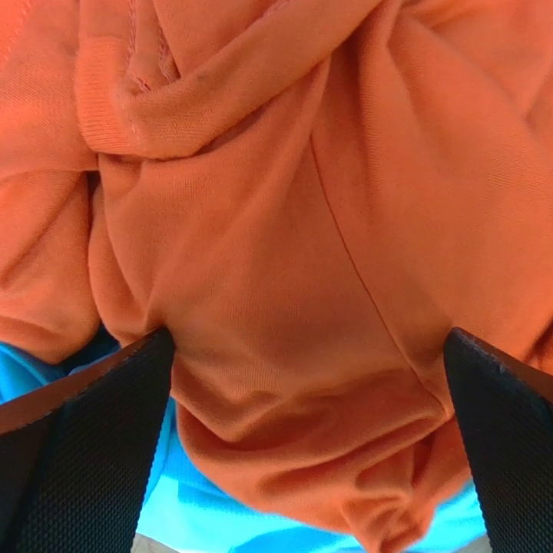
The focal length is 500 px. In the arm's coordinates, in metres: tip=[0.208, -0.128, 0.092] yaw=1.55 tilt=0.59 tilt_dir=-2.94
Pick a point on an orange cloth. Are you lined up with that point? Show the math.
Orange cloth: pixel (385, 181)
Going straight down, the gripper lands at: (311, 331)
Offset right in the picture ≈ 0.021 m
Offset up in the picture ≈ 0.044 m
Picture right, in the arm's axes = (cos(yaw), sin(yaw)) = (cos(1.55), sin(1.55)) = (0.021, 1.000)
Picture up, in the arm's axes = (-sin(yaw), cos(yaw)) = (-1.000, 0.021)
Move = offset right * picture right + offset up * picture up = 0.021 * (0.021, 1.000) + 0.044 * (-1.000, 0.021) = (-0.044, 0.022) m
New position = tip + move = (0.208, -0.128) + (-0.044, 0.022) = (0.164, -0.106) m
Length of the move = sqrt((-0.044)^2 + 0.022^2) = 0.049 m
Lined up (within 0.02 m)? 0.049 >= 0.02, so no
